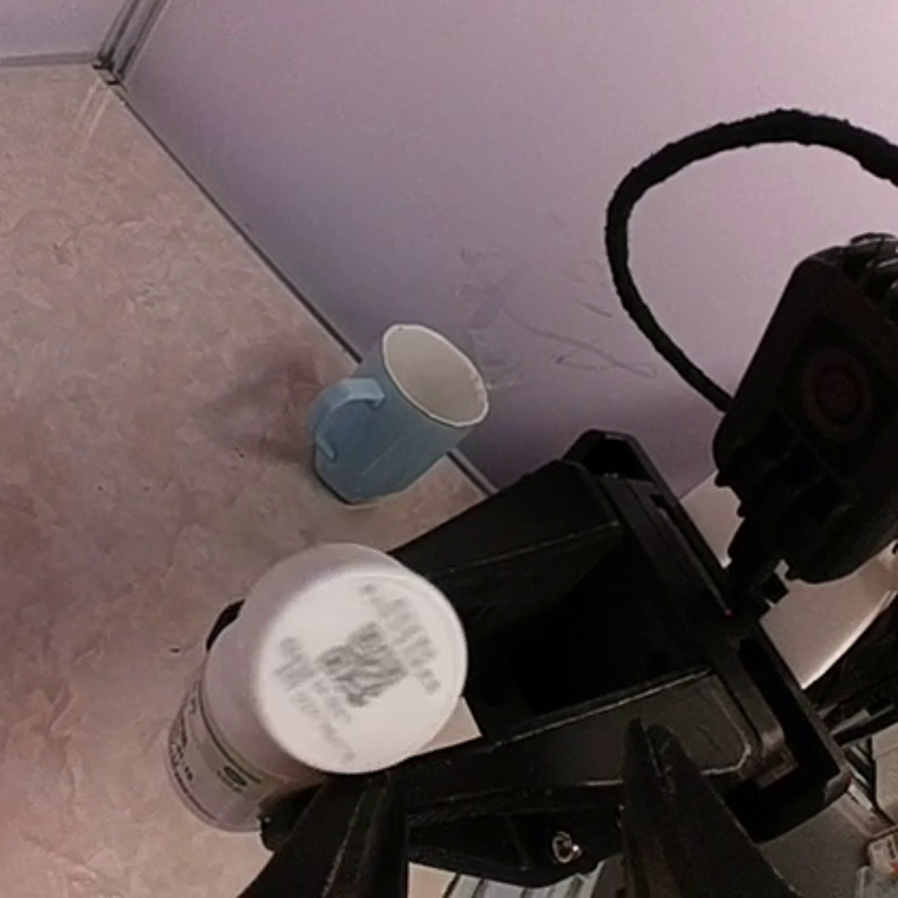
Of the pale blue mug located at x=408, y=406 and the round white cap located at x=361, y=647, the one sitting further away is the pale blue mug.
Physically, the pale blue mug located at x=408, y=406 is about 127 millimetres in length.
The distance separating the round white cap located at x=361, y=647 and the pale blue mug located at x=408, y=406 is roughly 353 millimetres.
